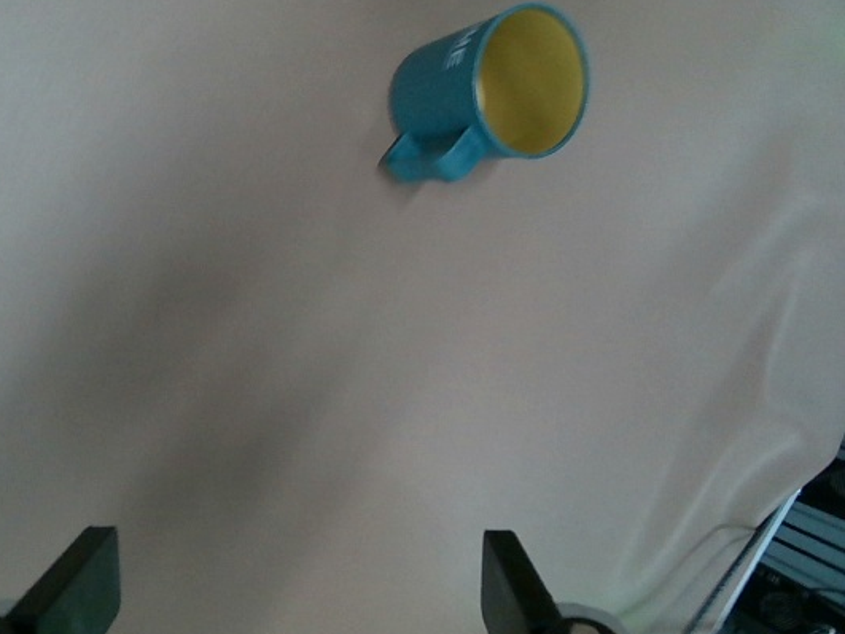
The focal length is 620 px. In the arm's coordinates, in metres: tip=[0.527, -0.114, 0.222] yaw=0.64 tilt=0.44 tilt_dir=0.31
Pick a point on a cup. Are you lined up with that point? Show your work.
Cup: at (495, 88)
Going straight down, the gripper lands at: (166, 337)
Gap right in the picture ≈ 0.215 m
Gap up in the picture ≈ 0.143 m
Picture right, in the arm's axes = (cos(yaw), sin(yaw)) = (cos(0.64), sin(0.64)) = (0.802, 0.597)
Picture up, in the arm's axes = (-sin(yaw), cos(yaw)) = (-0.597, 0.802)
Move = gap right × picture right + gap up × picture up = 0.215 × (0.802, 0.597) + 0.143 × (-0.597, 0.802) = (0.087, 0.243) m
Target = tip + move = (0.527, -0.114) + (0.087, 0.243) = (0.614, 0.129) m
Length of the move = √(0.087² + 0.243²) = 0.258 m
Lined up (within 0.02 m)? 0.258 ≥ 0.02, so no
